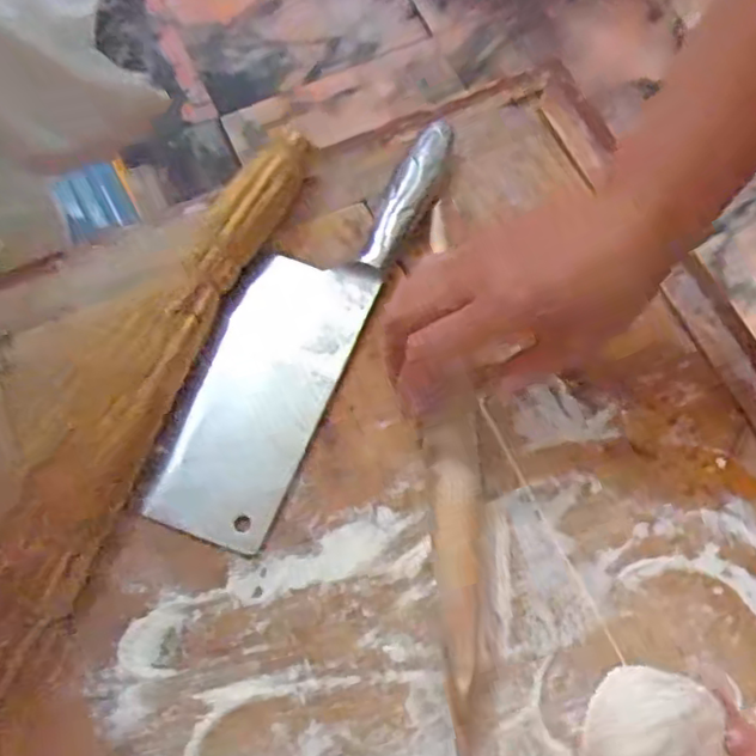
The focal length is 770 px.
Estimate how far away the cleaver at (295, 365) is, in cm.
46.7
